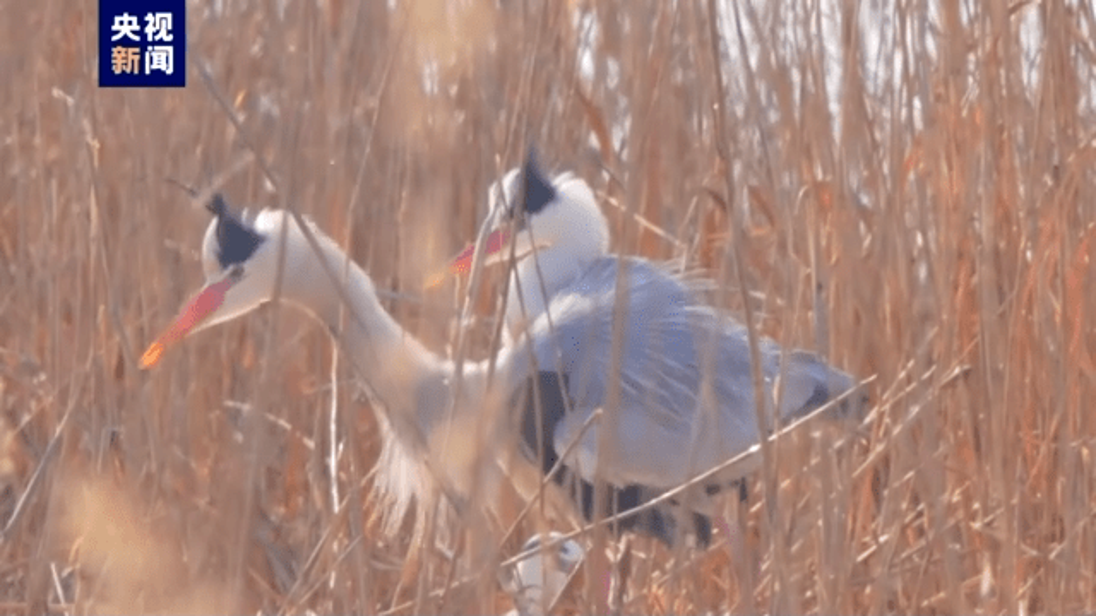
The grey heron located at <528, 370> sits 2.53 m from the camera.
